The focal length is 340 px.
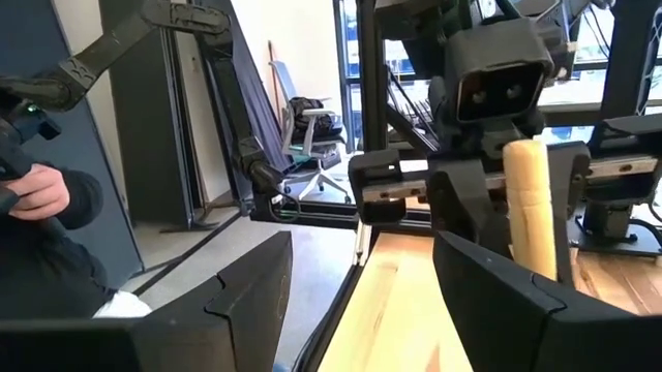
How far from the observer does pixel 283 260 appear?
0.09m

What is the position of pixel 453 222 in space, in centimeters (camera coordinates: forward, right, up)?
(19.2, 6.6, -2.1)

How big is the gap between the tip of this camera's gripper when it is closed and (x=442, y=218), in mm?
101

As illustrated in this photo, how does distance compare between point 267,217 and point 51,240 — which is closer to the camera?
point 51,240

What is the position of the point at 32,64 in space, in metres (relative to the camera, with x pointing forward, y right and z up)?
(1.450, -1.342, 0.532)

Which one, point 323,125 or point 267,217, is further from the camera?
point 323,125

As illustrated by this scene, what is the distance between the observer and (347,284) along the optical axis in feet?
1.63

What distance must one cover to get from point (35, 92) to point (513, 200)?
1.690 ft

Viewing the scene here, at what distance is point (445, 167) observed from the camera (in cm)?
19.4

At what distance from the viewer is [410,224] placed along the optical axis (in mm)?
613

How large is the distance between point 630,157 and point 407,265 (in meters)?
0.37

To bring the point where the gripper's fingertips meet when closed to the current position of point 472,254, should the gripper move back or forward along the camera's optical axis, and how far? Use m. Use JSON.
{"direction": "back", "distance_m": 0.025}

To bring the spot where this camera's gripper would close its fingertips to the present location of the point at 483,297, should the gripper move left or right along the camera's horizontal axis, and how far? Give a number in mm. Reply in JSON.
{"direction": "right", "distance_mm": 23}

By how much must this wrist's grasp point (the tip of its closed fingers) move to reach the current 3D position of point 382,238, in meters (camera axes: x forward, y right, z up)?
(0.500, 0.070, -0.077)

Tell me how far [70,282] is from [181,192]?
2.25 meters

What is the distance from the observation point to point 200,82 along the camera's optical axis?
259.4cm

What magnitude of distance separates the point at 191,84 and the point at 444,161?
2.75m

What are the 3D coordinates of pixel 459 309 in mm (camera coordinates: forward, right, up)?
(88, 32, -33)

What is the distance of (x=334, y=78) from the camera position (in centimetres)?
344.0

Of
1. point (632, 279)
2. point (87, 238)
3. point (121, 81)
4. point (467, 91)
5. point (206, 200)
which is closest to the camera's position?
point (467, 91)

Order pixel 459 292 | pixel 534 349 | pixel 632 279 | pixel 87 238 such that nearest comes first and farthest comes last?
1. pixel 534 349
2. pixel 459 292
3. pixel 632 279
4. pixel 87 238

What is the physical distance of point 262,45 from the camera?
10.695 feet

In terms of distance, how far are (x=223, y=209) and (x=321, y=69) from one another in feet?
5.52

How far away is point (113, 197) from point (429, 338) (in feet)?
6.99

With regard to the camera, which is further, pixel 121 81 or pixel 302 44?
pixel 302 44

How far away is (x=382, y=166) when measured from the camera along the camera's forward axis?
0.21 meters

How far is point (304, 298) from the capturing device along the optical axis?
5.723 feet
